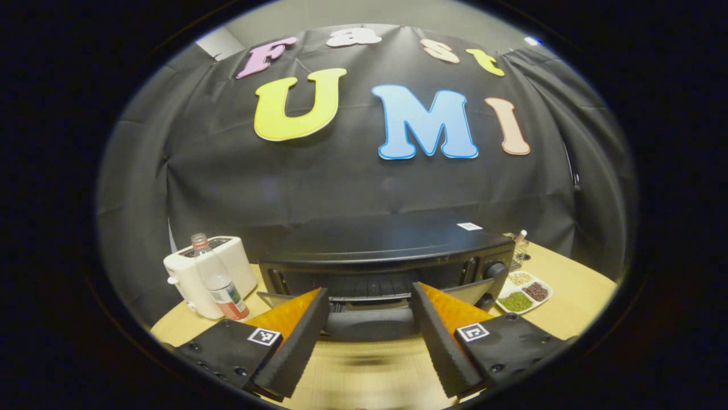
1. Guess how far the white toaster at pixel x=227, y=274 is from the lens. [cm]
25.1 cm
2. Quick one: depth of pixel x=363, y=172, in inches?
21.5 in
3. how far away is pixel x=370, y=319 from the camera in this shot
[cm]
13.0 cm
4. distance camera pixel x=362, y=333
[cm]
13.9 cm
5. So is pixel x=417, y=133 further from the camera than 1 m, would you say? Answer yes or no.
No
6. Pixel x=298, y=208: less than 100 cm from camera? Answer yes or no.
Yes
